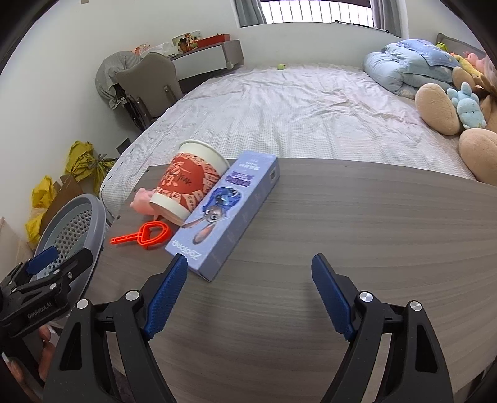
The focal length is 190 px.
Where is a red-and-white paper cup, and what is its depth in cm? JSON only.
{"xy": [197, 167], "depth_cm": 18.8}
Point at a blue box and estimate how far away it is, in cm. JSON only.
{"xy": [209, 234], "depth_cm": 16.3}
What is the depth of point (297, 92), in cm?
66.4
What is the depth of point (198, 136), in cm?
54.2
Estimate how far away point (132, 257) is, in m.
0.201
